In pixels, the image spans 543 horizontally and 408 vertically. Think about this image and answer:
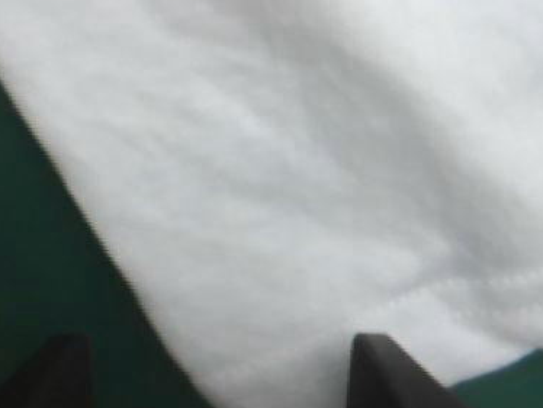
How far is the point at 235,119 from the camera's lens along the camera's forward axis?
12.6 cm

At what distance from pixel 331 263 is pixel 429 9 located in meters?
0.05

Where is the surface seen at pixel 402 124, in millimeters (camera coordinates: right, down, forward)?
(23, -14, 129)

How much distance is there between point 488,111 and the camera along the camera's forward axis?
13.2 cm

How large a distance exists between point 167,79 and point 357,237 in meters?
0.05

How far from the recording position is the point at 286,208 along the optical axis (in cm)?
13.2

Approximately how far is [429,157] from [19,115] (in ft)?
0.24

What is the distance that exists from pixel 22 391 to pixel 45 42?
0.06 meters

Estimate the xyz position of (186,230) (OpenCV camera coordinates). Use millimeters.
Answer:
(-15, 5, 128)

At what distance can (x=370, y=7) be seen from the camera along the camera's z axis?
124 mm

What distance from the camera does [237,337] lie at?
0.14 m

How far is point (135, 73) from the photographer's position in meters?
0.12

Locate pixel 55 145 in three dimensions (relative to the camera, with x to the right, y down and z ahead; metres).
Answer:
(-0.037, -0.010, 0.121)

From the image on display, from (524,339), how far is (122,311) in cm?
7.8

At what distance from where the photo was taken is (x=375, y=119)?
0.13 m

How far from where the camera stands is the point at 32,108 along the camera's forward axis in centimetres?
11.9

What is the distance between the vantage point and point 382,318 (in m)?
0.14

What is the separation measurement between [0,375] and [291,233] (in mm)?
62
